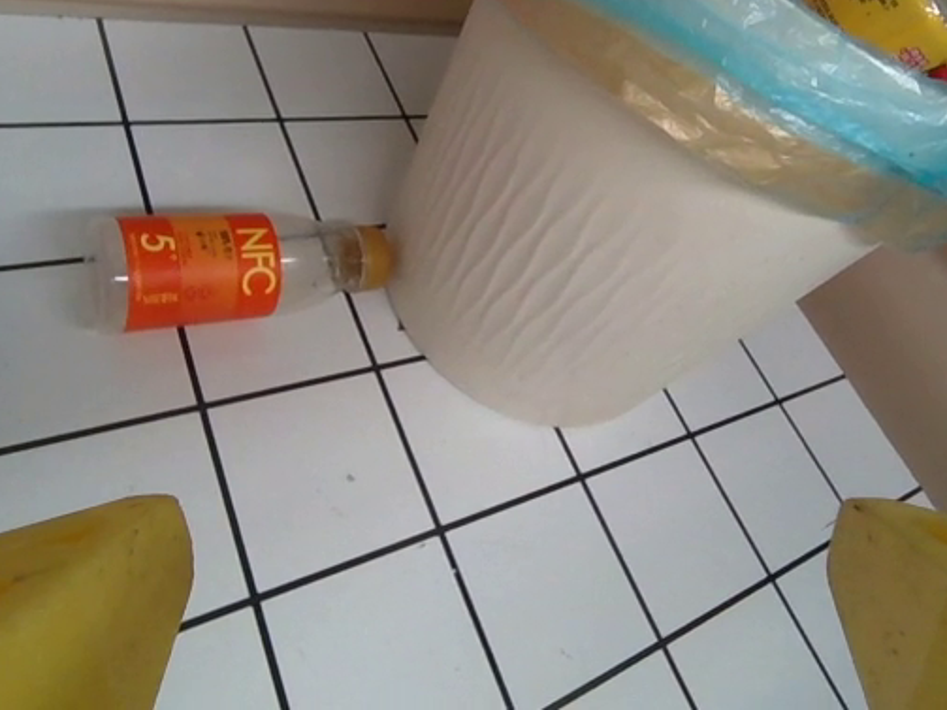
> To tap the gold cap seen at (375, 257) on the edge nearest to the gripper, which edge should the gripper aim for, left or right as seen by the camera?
right
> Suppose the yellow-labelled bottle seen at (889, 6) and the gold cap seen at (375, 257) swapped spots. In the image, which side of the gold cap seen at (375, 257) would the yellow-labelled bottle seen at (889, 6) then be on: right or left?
left
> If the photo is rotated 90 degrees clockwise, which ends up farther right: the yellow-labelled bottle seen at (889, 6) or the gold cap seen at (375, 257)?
the yellow-labelled bottle
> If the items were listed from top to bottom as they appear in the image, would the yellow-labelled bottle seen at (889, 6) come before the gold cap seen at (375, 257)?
yes
